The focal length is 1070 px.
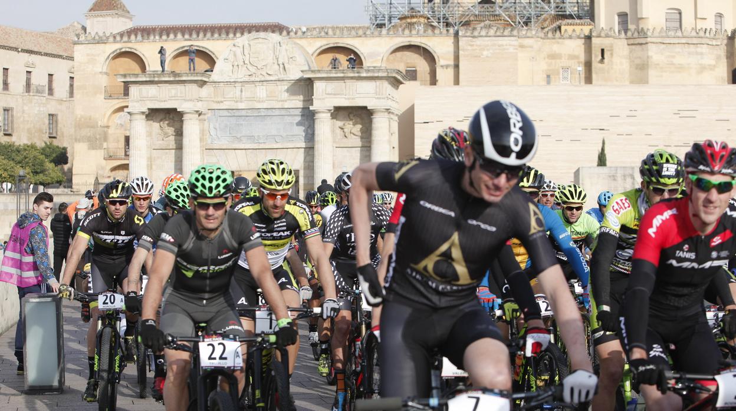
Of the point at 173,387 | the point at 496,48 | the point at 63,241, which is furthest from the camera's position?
the point at 496,48

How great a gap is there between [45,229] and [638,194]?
25.5 ft

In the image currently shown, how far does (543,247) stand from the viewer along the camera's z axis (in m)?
5.12

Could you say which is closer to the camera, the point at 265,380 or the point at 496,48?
the point at 265,380

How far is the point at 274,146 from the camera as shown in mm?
48188

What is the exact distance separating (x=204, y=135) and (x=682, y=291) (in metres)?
43.4

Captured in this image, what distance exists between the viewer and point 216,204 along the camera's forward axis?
6914 mm

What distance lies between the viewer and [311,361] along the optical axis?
44.6 ft

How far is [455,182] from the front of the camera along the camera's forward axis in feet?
17.0

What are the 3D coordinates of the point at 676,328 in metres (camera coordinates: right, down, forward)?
(1.73, 0.69, 6.00)

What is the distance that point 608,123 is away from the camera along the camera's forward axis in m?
57.0

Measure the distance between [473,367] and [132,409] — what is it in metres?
5.88

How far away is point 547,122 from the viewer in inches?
2229

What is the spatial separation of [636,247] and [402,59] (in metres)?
66.8

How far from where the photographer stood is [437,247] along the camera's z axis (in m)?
5.15

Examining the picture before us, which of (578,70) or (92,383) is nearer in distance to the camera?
(92,383)

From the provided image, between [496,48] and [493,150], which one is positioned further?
[496,48]

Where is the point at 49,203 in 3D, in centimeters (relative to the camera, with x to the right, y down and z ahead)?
(-393, -3, 1320)

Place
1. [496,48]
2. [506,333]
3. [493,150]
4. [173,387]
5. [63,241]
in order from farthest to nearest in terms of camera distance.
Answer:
[496,48] > [63,241] > [506,333] > [173,387] > [493,150]

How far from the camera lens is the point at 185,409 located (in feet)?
22.8

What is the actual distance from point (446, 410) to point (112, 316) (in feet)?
18.7

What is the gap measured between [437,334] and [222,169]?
2.44 m

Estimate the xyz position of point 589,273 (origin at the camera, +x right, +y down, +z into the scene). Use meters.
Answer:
(1.63, 0.50, 7.87)
